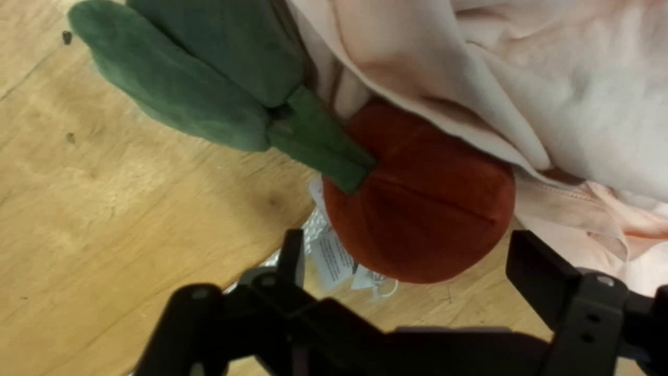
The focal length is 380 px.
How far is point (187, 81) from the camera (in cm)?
13.7
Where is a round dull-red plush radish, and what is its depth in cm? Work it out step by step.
Location: (423, 209)
Edges: (376, 272), (449, 136)
Apparent span = sqrt((449 - 376)^2 + (272 - 136)^2) = 154 px
Physical span: about 6.0 cm
Distance from the camera = focal length * physical span / apparent span = 380 * 6.0 / 154 = 14.8 cm
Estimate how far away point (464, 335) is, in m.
0.095
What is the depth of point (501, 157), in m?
0.142
